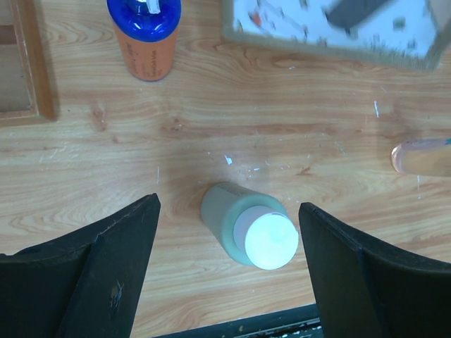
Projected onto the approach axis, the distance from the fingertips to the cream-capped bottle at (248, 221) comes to 3 cm.
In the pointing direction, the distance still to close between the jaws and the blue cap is 14 cm.
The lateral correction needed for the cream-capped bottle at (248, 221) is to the right.
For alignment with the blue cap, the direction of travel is left.
